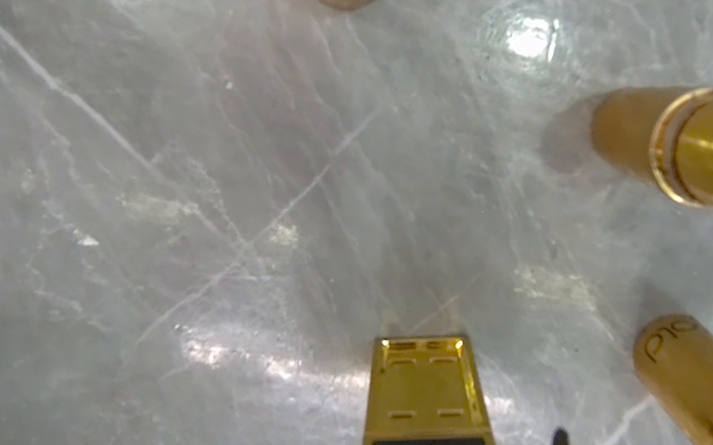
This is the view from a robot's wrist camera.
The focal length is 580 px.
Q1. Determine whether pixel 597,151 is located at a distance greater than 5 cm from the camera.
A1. yes

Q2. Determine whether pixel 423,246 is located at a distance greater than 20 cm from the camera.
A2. no

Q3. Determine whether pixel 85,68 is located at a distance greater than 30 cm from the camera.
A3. no

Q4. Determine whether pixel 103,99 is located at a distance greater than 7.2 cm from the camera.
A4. yes

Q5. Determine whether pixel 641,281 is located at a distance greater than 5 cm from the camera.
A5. yes

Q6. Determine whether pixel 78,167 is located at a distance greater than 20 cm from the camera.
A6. no

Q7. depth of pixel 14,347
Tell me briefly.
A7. Depth: 15 cm.

